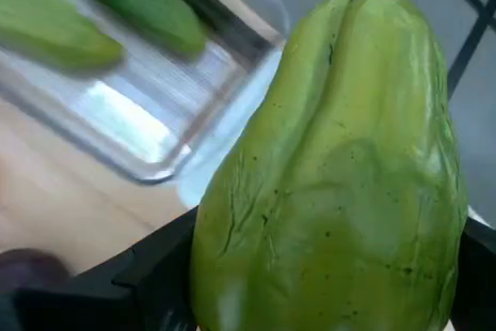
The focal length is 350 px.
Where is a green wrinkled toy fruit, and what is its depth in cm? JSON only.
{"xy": [330, 179], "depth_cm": 6.9}
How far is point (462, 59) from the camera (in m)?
1.59
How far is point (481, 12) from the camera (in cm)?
165.8
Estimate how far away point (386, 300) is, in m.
0.07
